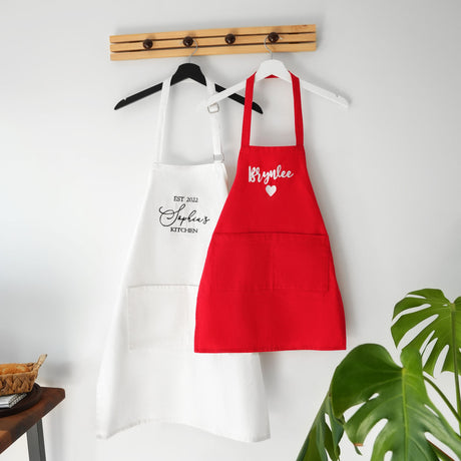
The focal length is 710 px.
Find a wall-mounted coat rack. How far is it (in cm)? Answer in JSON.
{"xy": [214, 42], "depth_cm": 214.2}
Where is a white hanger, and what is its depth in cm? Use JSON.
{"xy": [282, 74], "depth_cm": 209.9}
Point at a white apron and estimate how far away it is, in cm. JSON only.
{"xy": [169, 316], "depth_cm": 213.6}
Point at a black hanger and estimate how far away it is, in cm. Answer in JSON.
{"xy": [177, 78], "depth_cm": 214.2}
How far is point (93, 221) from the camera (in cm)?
224.3
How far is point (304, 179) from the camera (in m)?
2.105
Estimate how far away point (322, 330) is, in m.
2.080
